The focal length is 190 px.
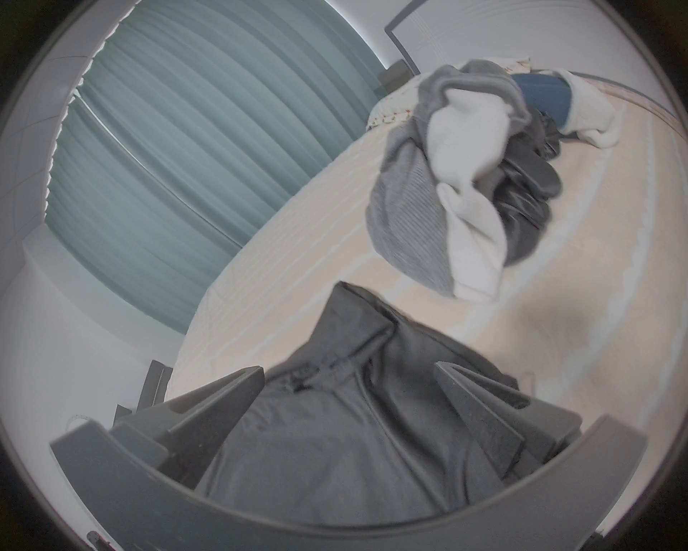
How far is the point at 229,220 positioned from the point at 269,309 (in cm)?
130.2

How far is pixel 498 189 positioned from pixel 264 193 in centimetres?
142.4

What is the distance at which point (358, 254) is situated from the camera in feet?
0.861

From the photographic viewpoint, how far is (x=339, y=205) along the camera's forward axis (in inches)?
16.54

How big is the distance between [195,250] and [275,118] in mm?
1228

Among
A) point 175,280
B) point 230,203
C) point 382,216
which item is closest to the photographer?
point 382,216

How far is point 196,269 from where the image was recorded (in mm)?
1449

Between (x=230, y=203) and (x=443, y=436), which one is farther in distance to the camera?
(x=230, y=203)

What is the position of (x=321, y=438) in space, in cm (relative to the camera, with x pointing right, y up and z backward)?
(-1.9, -14.0, -12.9)

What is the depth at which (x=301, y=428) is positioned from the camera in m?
0.146

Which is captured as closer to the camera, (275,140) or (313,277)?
(313,277)

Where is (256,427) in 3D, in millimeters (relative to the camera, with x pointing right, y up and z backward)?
(-106, -186, -175)

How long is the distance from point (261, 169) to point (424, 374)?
4.735 ft

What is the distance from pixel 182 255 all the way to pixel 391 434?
1940 millimetres

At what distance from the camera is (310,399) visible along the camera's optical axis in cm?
16.1

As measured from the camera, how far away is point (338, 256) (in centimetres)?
29.4

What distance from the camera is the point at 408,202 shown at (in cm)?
13.6

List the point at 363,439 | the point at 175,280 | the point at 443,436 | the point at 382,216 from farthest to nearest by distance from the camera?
the point at 175,280 > the point at 382,216 > the point at 363,439 > the point at 443,436

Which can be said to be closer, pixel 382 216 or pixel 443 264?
pixel 443 264

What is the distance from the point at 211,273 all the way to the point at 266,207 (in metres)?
0.830

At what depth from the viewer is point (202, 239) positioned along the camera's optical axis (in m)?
1.307

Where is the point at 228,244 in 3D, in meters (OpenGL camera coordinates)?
(-0.956, 0.259, -1.391)

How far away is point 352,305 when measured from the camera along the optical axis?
0.609ft
